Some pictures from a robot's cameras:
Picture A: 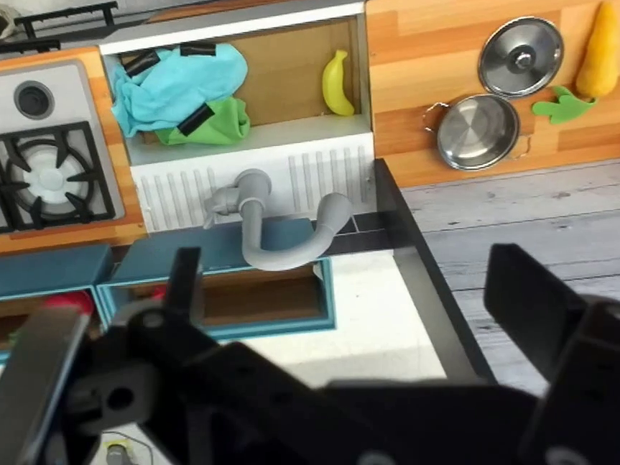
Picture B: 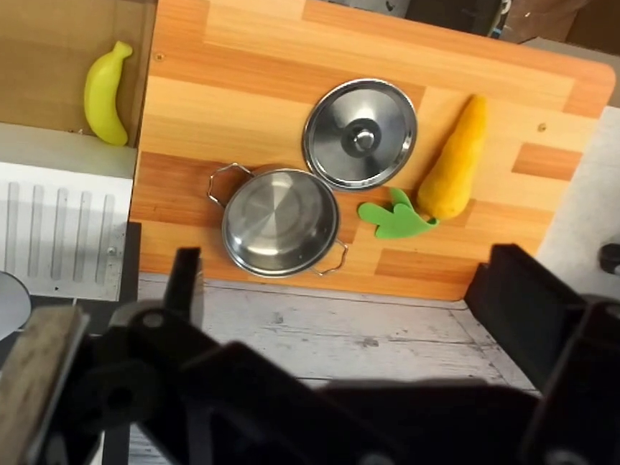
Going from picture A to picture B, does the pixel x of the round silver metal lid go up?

no

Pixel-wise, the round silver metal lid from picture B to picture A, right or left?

right

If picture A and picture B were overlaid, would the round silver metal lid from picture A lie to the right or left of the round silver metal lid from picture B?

right

